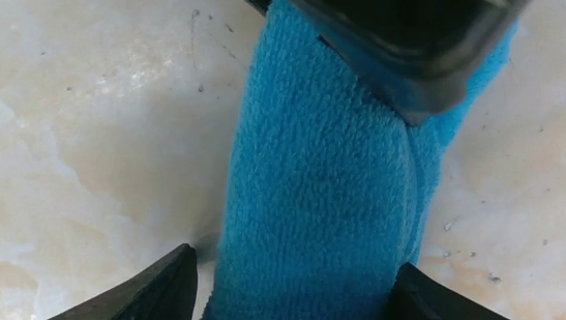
the spot at (512,144) range from camera - 5.9 in.
d(the spot at (131,184), the spot at (124,134)) - 0.6 in.
Euclidean distance the spot at (208,141) to the spot at (438,212) - 3.2 in.
depth to the spot at (131,184) - 5.6 in.
